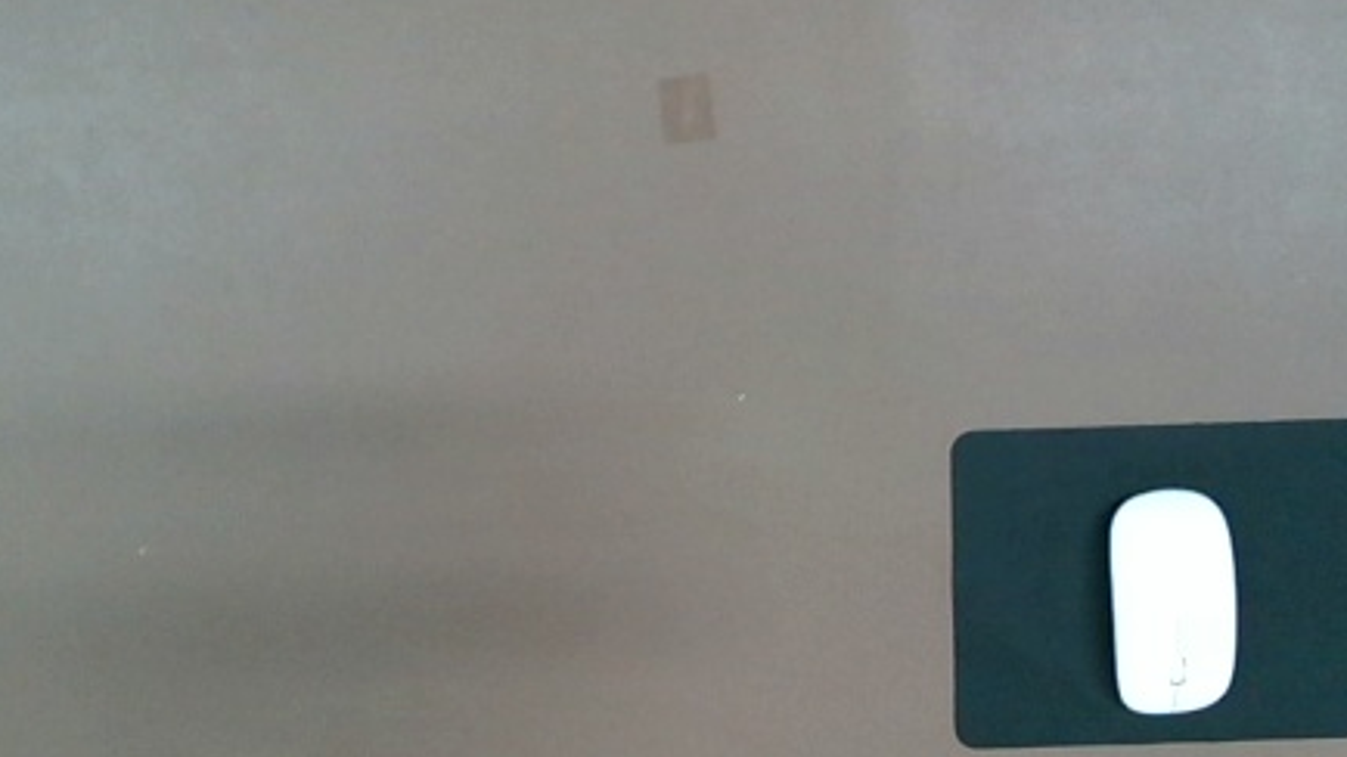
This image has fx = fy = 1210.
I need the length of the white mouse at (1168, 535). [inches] 4.3 in
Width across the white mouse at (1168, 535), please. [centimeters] 5.8 cm
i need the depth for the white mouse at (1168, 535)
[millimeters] 571 mm
